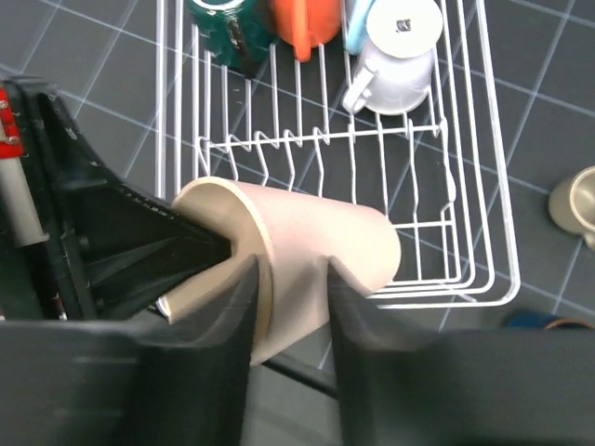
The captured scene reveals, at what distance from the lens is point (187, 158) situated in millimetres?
456

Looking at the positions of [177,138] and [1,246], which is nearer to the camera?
[1,246]

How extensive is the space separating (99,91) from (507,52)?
1.711 feet

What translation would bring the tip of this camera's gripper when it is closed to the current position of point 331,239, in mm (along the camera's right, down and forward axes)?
(18, -10, 20)

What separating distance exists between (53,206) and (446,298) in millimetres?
390

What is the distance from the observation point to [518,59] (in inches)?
17.16

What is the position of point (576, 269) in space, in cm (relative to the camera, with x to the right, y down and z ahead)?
(30.8, 5.3, 39.9)

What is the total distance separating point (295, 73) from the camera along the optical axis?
17.97 inches

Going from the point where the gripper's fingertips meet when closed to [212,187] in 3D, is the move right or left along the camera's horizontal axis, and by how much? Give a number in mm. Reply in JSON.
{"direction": "left", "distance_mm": 36}

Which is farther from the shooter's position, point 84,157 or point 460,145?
point 460,145

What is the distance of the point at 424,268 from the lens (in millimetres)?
413

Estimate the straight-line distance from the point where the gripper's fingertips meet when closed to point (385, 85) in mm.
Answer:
284

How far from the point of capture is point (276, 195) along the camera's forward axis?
0.163 metres

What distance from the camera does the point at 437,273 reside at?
1.349 feet

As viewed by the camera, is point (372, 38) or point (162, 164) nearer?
point (372, 38)

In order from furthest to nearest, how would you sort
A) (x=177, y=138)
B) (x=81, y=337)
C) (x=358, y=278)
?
(x=177, y=138) → (x=358, y=278) → (x=81, y=337)

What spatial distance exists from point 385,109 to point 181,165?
0.255 metres

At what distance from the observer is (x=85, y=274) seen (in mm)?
141

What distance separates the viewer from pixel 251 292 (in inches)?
4.73

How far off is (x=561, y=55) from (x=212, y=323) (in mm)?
534

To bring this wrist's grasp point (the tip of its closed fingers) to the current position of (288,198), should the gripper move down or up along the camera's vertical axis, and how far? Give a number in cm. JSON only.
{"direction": "up", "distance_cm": 2.9}

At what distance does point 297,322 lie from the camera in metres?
0.149

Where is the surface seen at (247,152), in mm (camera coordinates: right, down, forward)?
(-63, -86, 449)

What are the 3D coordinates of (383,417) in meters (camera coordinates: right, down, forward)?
(0.015, 0.035, 0.065)

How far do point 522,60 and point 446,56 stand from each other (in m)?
0.089

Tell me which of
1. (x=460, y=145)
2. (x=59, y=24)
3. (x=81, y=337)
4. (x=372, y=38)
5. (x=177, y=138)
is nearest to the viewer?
(x=81, y=337)

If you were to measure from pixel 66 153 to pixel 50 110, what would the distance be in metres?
0.016
